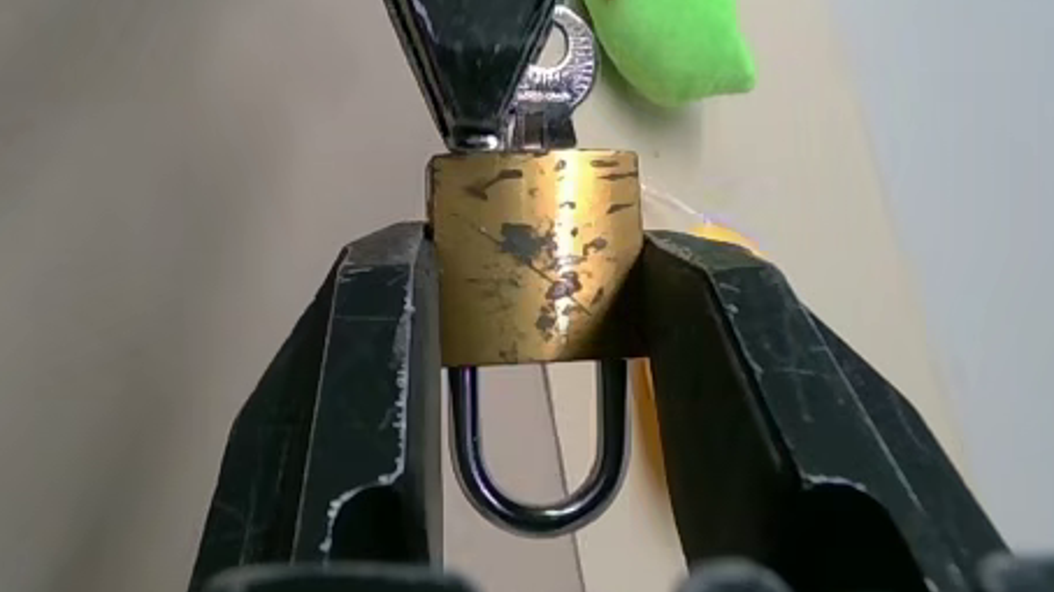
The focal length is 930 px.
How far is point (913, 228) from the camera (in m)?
0.550
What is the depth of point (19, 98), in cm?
18.2
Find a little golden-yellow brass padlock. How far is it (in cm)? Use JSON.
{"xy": [539, 235], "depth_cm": 10.4}
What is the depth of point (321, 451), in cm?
6.5
